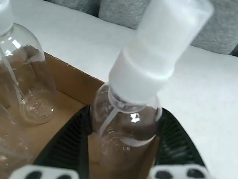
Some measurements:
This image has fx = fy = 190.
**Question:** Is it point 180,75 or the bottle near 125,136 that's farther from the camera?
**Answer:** point 180,75

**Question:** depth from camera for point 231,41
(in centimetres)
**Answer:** 24.6

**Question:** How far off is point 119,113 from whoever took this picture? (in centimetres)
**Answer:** 10.4

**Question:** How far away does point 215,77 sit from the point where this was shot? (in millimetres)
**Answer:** 211

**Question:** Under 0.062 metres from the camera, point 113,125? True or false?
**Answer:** false

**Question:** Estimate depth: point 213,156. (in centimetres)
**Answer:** 16.7

